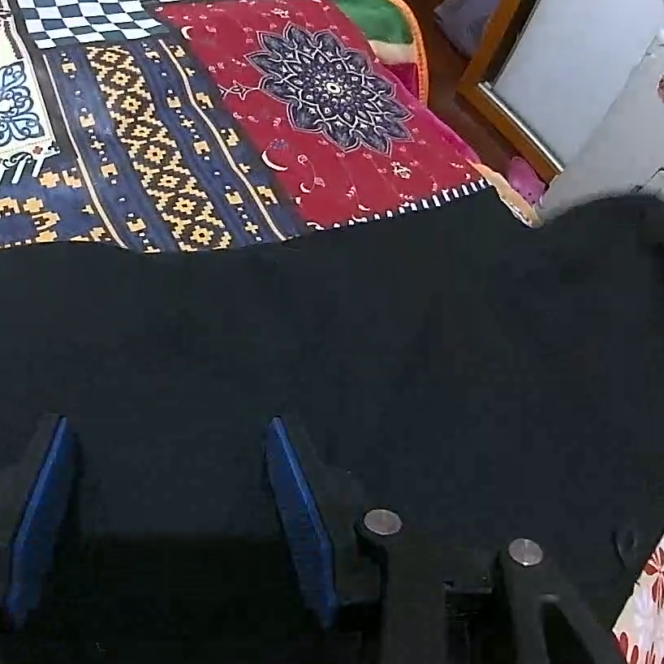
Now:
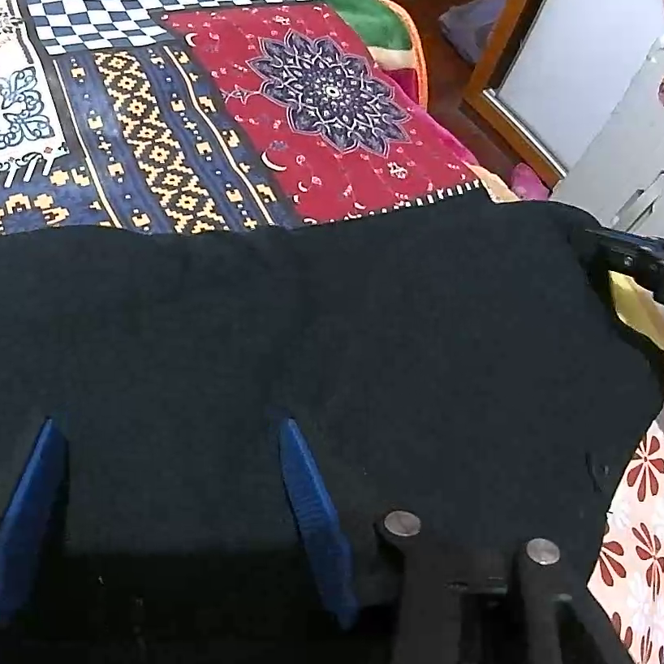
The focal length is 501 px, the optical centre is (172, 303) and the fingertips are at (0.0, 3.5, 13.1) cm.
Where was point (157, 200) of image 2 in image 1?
[153, 204]
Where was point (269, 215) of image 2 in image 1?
[270, 219]
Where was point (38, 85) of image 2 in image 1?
[27, 81]
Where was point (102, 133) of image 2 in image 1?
[94, 132]
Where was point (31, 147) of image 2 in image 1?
[19, 147]
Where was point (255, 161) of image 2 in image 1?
[255, 161]
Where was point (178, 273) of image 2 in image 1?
[183, 285]
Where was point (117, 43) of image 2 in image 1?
[109, 36]
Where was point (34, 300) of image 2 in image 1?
[29, 312]
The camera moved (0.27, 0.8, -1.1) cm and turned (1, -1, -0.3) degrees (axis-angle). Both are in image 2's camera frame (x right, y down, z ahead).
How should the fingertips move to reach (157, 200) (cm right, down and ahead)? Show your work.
In image 1: (153, 204)
Lens distortion: small
With the camera's turn undone = (153, 204) rotated by (-1, 1, 0.3) degrees = (162, 213)
Parallax in y = 213 − 200 = 13 px
Pixels from centre = 213 − 303 = -90 px
Depth = (focal length × move down − pixels from centre × move ahead) / parallax = (501 × 0.8 − (-90) × (-1.1)) / 13 = (400.8 − 99) / 13 = 301.8 / 13 = 23.2 cm
Right of the camera = (x − centre x) × depth / focal length = (157 − 172) × 23.2 / 501 = -0.7 cm
Down from the camera = (y − centre y) × depth / focal length = (200 − 303) × 23.2 / 501 = -4.8 cm
Offset = (right, down, depth) − fingertips = (-0.7, -4.8, 23.2) − (0.0, 3.5, 13.1) = (-0.7, -8.3, 10.1) cm
Between the fingers? no
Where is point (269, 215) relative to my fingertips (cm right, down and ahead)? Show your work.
In image 1: (270, 219)
Lens distortion: small
With the camera's turn undone = (270, 219) rotated by (-1, 1, 0.3) degrees = (279, 228)
Parallax in y = 228 − 215 = 13 px
Pixels from centre = 228 − 303 = -75 px
Depth = (focal length × move down − pixels from centre × move ahead) / parallax = (501 × 0.8 − (-75) × (-1.1)) / 13 = (400.8 − 82.5) / 13 = 318.3 / 13 = 24.5 cm
Right of the camera = (x − centre x) × depth / focal length = (269 − 172) × 24.5 / 501 = 4.7 cm
Down from the camera = (y − centre y) × depth / focal length = (215 − 303) × 24.5 / 501 = -4.3 cm
Offset = (right, down, depth) − fingertips = (4.7, -4.3, 24.5) − (0.0, 3.5, 13.1) = (4.7, -7.8, 11.4) cm
Between the fingers? no
